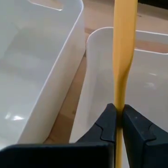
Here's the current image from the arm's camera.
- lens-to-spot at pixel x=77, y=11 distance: 208 millimeters
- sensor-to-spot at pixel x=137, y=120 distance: 74 millimeters
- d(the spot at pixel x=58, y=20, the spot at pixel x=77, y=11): 43 millimeters
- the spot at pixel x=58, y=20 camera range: 240 millimeters
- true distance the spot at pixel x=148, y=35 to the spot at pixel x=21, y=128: 214 millimeters
